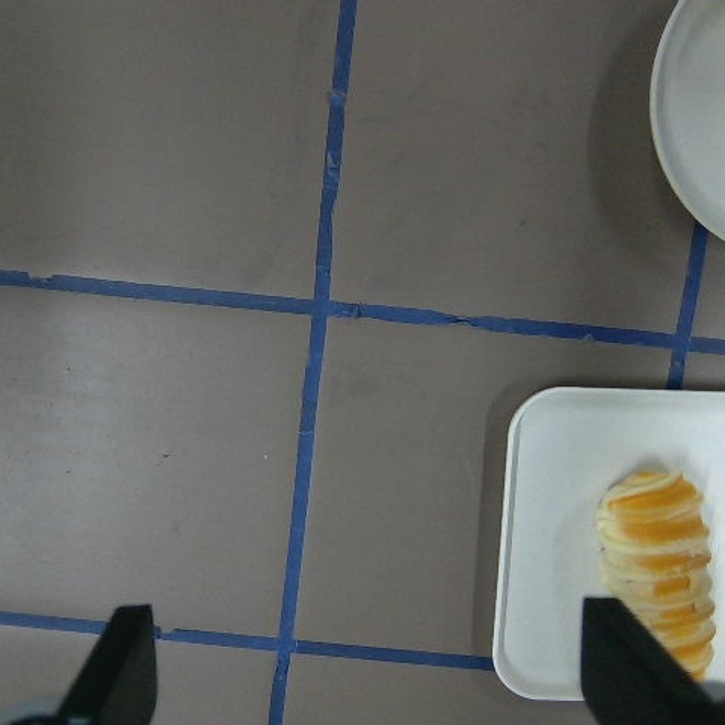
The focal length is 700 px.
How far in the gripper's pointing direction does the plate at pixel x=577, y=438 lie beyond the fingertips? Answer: About 0.304 m, forward only.
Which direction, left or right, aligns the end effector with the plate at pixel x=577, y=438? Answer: Right, judging by the image.
